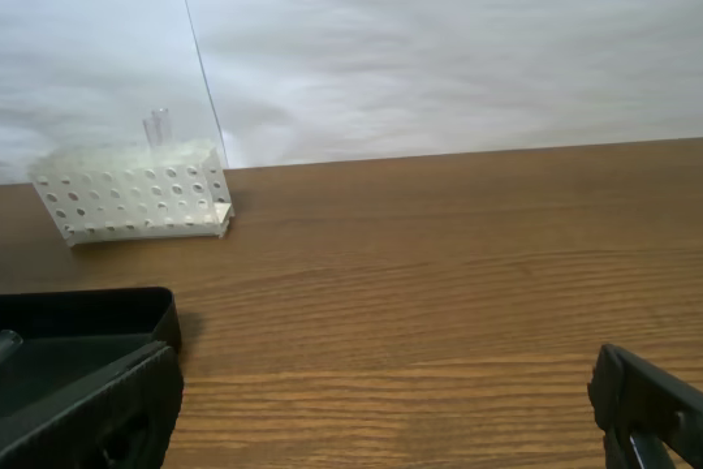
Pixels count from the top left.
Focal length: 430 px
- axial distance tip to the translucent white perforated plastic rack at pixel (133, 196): 0.336 metres
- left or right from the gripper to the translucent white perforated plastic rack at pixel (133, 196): left
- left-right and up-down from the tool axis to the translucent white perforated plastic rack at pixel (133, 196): 0.271 metres left; 0.098 metres down
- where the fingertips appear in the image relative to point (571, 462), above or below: above
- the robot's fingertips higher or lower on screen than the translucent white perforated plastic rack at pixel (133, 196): lower
